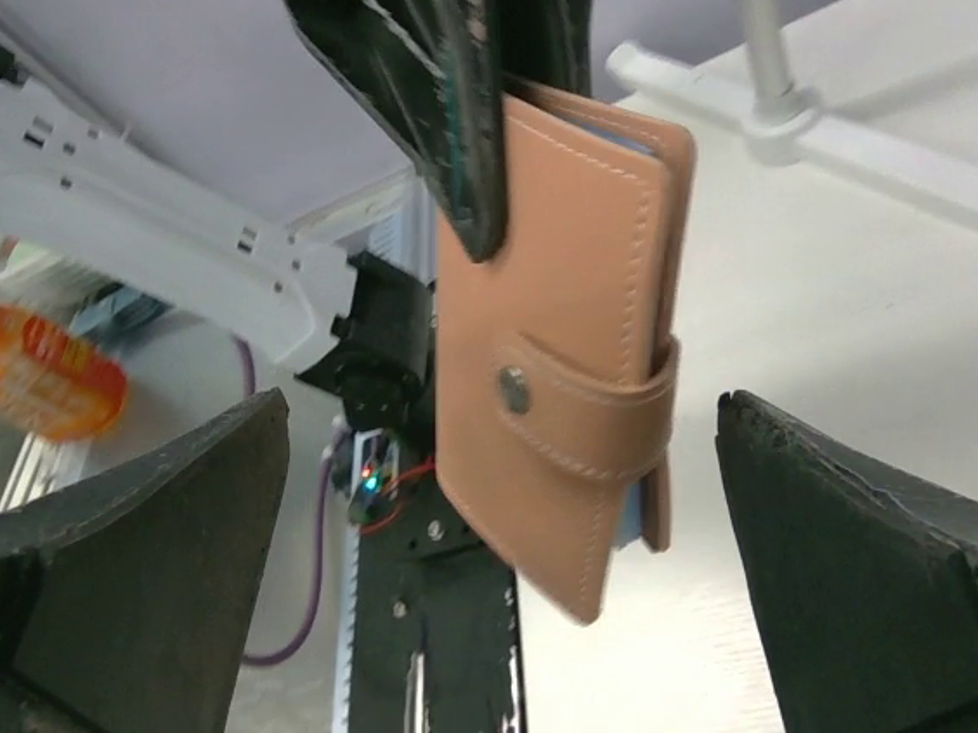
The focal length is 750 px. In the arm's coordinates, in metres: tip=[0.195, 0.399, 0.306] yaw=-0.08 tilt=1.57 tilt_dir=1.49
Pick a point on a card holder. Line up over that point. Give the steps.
Card holder: at (559, 350)
Where the gripper would land: (503, 407)
Error right in the picture ≈ 0.016 m
Error up in the picture ≈ 0.004 m
Picture right, in the arm's axes = (cos(yaw), sin(yaw)) = (cos(-0.08), sin(-0.08)) = (0.997, -0.080)
Picture up, in the arm's axes = (-sin(yaw), cos(yaw)) = (0.080, 0.997)
Move = error right · picture right + error up · picture up = 0.016 · (0.997, -0.080) + 0.004 · (0.080, 0.997) = (0.016, 0.003) m
Target = tip + move = (0.195, 0.399) + (0.016, 0.003) = (0.211, 0.402) m
Length of the move = √(0.016² + 0.003²) = 0.016 m
Lined up before moving (within 0.02 m)? 0.016 < 0.02, so yes
